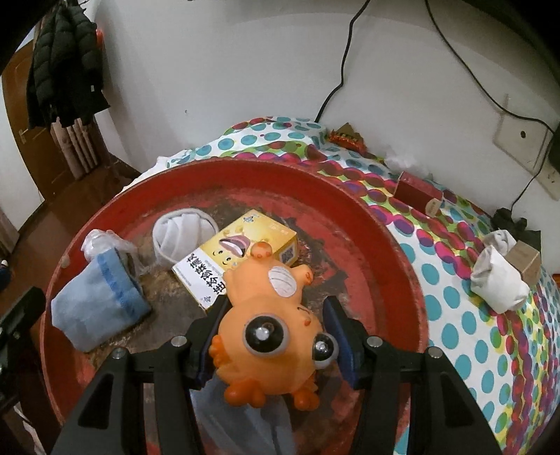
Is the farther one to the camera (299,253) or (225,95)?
(225,95)

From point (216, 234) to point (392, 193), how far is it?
0.222 m

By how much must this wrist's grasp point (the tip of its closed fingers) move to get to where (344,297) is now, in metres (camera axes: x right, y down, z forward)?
(0.053, 0.008, 0.031)

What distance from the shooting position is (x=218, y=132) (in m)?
0.524

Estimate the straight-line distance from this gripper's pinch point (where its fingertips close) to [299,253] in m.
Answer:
0.067

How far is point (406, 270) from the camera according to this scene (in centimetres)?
13.3

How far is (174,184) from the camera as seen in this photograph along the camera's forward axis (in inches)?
9.02

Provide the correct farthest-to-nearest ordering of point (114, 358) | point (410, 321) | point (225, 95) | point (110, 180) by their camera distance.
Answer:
point (110, 180) > point (225, 95) > point (410, 321) > point (114, 358)

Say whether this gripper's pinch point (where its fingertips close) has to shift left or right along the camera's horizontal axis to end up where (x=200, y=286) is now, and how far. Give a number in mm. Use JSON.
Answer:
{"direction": "left", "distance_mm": 51}

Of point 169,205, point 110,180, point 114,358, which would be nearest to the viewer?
point 114,358

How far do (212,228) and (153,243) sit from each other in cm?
5.0

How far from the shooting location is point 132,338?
5.30 inches

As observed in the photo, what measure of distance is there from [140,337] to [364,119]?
15.85 inches

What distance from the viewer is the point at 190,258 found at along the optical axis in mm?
149

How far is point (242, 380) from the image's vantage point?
0.067 metres

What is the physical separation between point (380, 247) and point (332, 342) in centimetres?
11.0

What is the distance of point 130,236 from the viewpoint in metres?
0.206

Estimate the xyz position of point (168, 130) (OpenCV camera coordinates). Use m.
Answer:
(-0.411, -0.428, 0.669)

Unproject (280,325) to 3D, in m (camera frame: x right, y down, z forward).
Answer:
(0.001, 0.029, 0.071)

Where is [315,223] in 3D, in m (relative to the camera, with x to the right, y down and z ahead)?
(0.039, -0.018, 0.210)

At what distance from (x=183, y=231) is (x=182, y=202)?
10.2cm

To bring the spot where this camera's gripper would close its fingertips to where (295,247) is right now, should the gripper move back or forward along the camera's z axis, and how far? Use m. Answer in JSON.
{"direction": "forward", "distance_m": 0.039}

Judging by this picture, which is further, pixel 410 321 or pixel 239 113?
pixel 239 113

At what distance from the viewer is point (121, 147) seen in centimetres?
124.7

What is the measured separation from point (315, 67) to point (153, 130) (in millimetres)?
812

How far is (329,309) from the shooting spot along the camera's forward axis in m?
0.097
